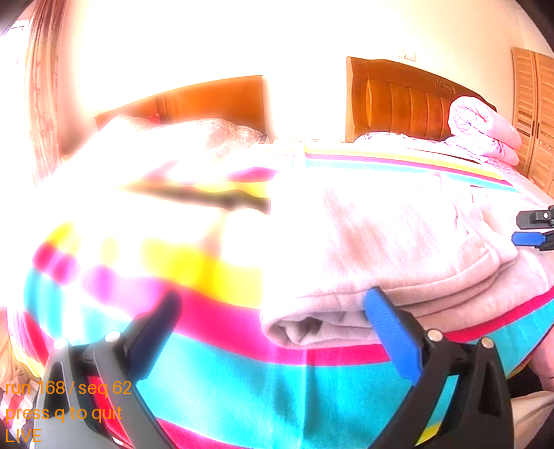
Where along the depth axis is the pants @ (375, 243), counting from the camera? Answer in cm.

15.8 cm, roughly.

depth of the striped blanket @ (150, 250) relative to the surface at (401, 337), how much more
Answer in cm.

Around 12.0 cm deeper.

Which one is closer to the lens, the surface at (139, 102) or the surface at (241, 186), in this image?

Looks like the surface at (241, 186).

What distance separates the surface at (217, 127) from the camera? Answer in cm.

It's about 124.3 cm away.

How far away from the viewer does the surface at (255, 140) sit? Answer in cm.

Around 133.6 cm.

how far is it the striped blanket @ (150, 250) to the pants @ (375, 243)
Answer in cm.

~20.2 cm

